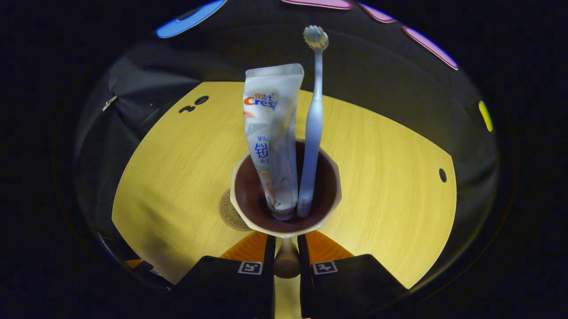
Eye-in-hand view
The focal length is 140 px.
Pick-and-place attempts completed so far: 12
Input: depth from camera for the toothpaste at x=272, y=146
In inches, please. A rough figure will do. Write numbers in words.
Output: three inches
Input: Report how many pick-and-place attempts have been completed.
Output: 12 attempts
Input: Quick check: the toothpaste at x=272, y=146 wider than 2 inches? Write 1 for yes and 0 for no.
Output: 0
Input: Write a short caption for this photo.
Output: Toothpaste and toothbrush in a cup
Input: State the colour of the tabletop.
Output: The tabletop is a pale yellow.
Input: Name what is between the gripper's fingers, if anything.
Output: A brown, handle-like part by the cup
